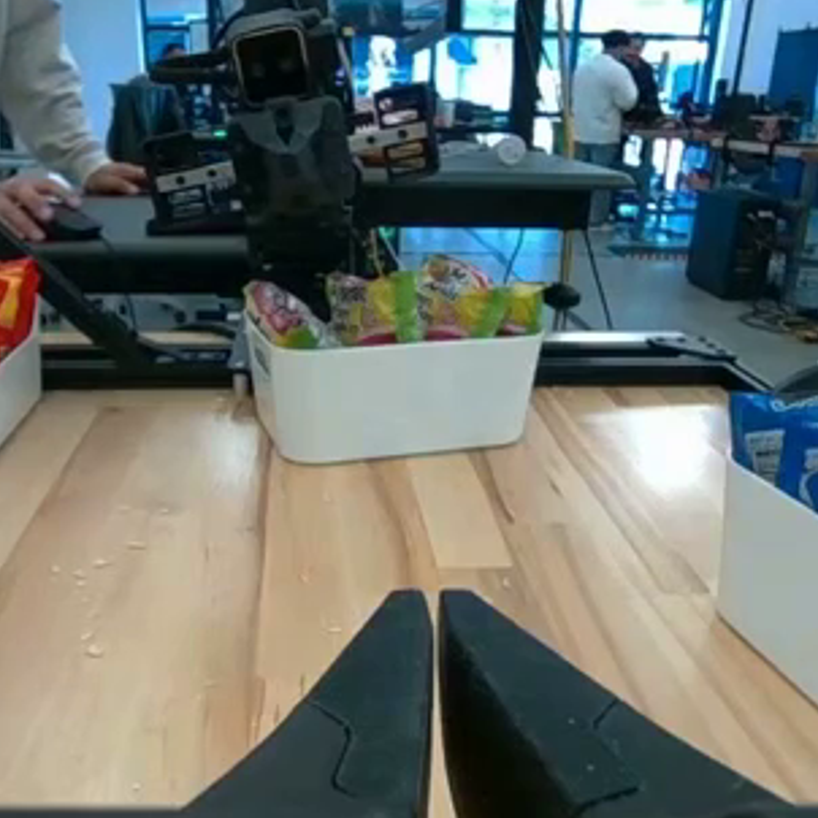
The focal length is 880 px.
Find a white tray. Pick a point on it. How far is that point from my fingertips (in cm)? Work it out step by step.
Where the fingertips would meet: at (439, 619), depth ≈ 10.9 cm
White tray: at (402, 399), depth ≈ 58.8 cm
Ahead = object depth - fingertip depth = 58.8 - 10.9 = 47.9 cm
Right of the fingertips ≈ 2.1 cm
Down from the fingertips ≈ -6.6 cm
Total distance = √(ahead² + right² + down²) = √(47.9² + 2.1² + (-6.6)²) = 48.4 cm
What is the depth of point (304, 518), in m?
0.519
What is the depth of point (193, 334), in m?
0.841
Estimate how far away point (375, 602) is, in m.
0.435
